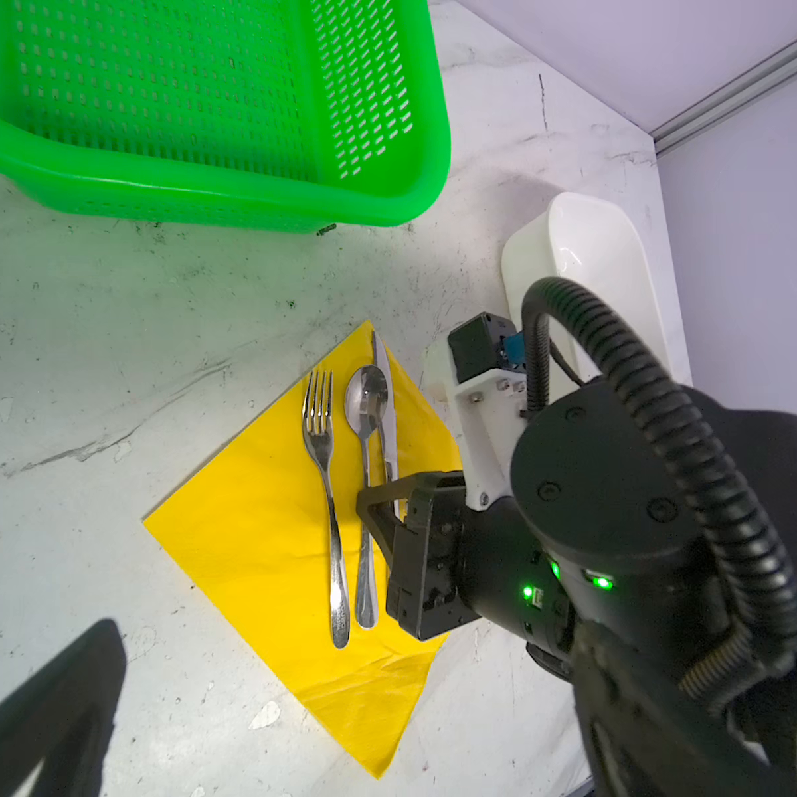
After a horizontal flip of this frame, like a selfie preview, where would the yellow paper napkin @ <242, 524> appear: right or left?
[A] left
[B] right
B
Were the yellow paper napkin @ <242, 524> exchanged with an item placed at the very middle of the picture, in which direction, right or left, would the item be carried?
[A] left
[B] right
A
